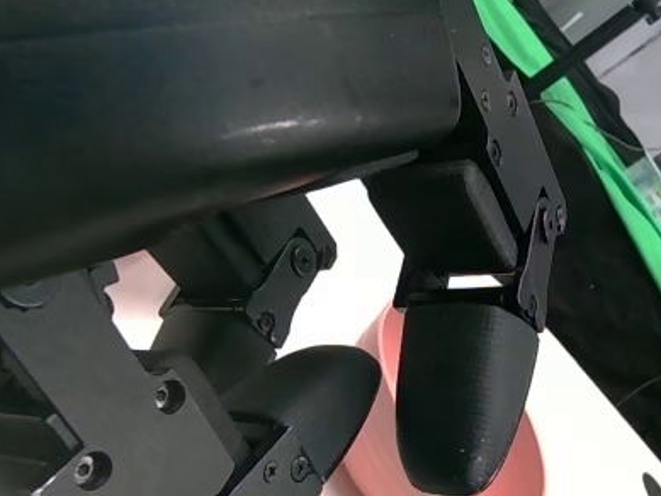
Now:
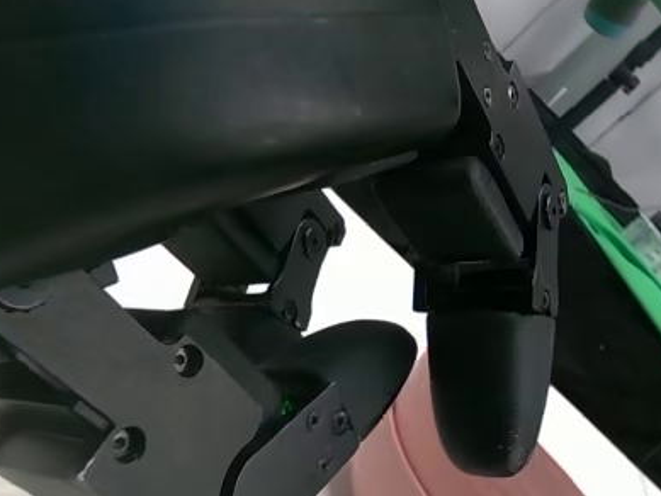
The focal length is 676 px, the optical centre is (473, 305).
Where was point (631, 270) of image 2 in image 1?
[630, 211]
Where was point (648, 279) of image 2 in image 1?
[646, 222]
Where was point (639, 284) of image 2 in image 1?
[637, 226]
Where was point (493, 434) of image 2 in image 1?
moved
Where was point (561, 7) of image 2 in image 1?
out of view
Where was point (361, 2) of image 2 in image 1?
on the gripper
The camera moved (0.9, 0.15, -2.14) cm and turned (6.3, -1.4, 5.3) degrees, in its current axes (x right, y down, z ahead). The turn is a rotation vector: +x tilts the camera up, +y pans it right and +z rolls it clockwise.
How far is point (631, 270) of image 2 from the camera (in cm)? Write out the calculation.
Same point in image 1: (630, 211)
Lens distortion: small
With the camera's turn undone = (630, 211) rotated by (-6.3, 1.4, -5.3) degrees = (640, 271)
Shift in x = 640 - 631 = 9 px, too small to triangulate
Estimated depth ≈ 102.9 cm
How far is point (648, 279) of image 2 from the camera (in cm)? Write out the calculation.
Same point in image 1: (646, 222)
Lens distortion: small
With the camera's turn undone = (646, 222) rotated by (-6.3, 1.4, -5.3) degrees = (657, 280)
Shift in x = 657 - 648 = 9 px, too small to triangulate
Estimated depth ≈ 106.5 cm
